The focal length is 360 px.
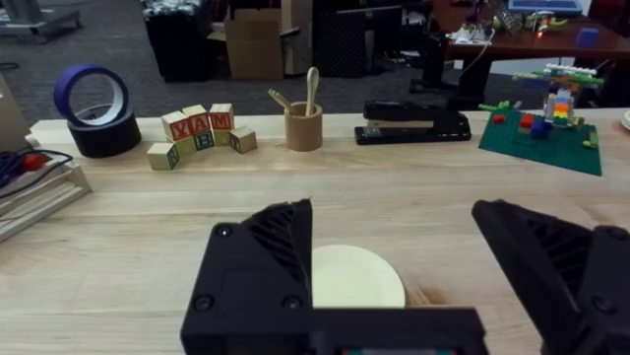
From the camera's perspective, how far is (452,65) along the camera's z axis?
10.402ft

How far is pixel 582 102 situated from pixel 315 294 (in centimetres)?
276.2

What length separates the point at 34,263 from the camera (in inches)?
15.24

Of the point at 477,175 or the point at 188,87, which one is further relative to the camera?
the point at 188,87

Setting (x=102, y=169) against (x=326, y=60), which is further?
(x=326, y=60)

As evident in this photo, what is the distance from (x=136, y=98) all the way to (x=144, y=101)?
0.378ft

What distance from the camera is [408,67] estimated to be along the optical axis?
3.360 meters

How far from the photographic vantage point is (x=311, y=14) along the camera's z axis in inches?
119.34

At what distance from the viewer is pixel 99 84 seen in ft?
10.474

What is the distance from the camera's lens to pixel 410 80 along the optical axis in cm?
288.3

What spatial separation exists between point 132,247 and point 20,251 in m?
0.124

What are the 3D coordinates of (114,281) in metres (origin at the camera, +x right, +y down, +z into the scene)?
(-0.201, 0.102, 0.365)

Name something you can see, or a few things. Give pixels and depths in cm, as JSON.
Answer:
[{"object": "plate", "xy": [355, 278], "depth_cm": 36.0}]

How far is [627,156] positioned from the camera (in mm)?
532

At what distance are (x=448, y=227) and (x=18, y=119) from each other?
573 mm

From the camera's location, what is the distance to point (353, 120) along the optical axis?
64.1 cm

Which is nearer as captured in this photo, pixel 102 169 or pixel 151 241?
pixel 151 241

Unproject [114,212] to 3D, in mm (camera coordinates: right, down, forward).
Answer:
(-249, 39, 452)
